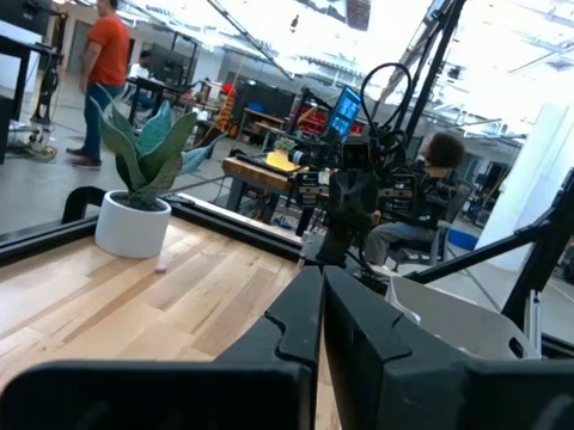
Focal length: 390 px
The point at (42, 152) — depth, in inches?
143.9in.
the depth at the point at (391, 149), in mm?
620mm.
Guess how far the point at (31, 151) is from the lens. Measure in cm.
362.6cm.
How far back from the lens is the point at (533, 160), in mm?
4404mm.
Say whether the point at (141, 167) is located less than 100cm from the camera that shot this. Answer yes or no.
Yes.
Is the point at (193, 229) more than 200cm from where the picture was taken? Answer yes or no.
No.
